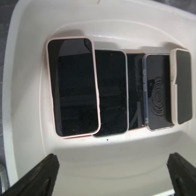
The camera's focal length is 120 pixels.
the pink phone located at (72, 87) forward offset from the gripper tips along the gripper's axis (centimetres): 11.1
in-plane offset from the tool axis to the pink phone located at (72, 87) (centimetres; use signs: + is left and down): (+6.4, -0.7)
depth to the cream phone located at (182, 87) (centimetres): 25.3
